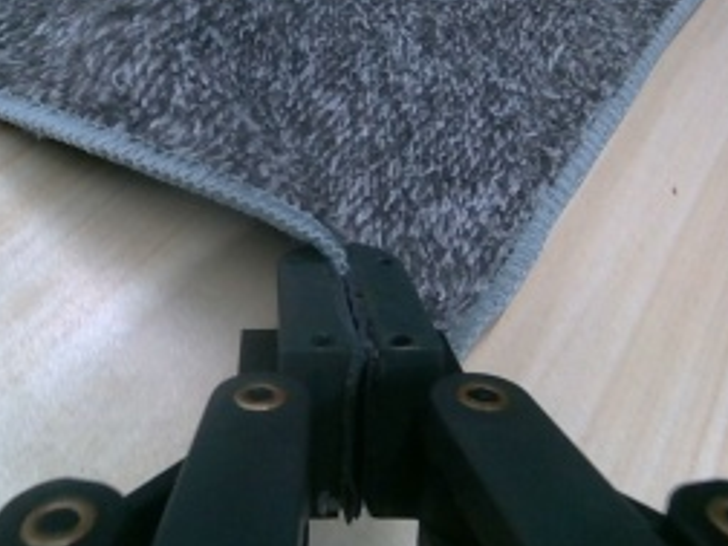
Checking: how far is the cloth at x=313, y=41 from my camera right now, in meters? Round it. 0.13 meters, roughly.
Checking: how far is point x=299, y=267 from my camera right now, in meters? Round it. 0.09 meters, roughly.
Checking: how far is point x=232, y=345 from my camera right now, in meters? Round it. 0.11 meters, roughly.
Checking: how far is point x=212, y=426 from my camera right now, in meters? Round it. 0.06 meters, roughly.
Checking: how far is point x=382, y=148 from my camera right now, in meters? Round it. 0.12 meters, roughly.
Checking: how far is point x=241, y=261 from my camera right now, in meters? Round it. 0.10 meters, roughly.
